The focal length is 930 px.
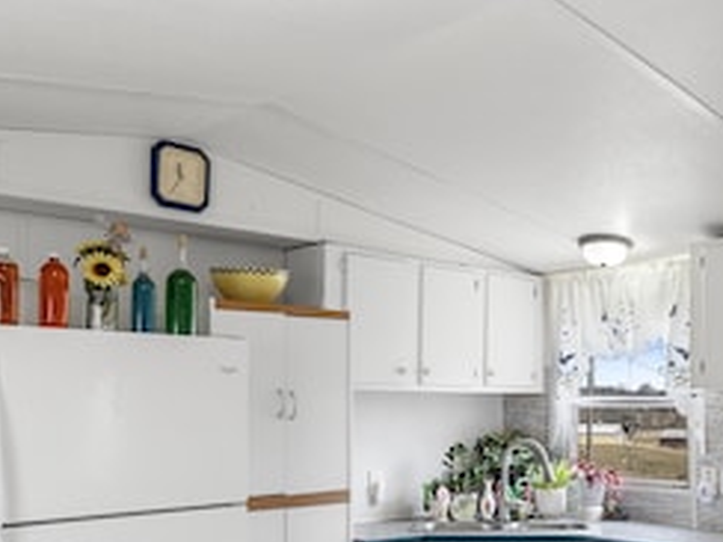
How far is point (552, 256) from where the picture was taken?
14.7 ft

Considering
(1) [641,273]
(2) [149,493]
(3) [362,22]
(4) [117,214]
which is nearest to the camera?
(3) [362,22]

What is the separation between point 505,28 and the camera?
2509 millimetres

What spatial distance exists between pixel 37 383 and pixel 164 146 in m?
1.12

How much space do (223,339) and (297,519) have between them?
88 centimetres

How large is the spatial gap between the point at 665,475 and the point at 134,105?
2.80m

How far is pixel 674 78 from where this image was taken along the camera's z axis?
8.54ft

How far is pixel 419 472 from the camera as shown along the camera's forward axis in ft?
14.8

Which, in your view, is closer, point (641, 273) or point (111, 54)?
point (111, 54)

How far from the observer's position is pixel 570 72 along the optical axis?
2668 millimetres

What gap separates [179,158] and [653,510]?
8.66 ft

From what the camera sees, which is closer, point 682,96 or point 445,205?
point 682,96

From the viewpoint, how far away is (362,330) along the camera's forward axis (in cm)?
414

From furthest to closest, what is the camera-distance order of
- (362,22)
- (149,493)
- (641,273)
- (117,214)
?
(641,273) → (117,214) → (149,493) → (362,22)

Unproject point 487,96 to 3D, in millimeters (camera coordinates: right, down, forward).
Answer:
(401, -533, 2930)

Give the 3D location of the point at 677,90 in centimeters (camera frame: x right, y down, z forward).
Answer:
(92, -53, 266)

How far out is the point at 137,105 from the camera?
3275mm

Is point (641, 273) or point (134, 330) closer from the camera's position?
point (134, 330)

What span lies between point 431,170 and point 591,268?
1355mm

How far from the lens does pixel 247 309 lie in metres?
3.79

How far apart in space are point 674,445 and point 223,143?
7.92ft

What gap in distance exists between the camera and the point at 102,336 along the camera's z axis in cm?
312

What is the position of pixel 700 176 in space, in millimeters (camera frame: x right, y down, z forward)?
(1227, -347, 3260)
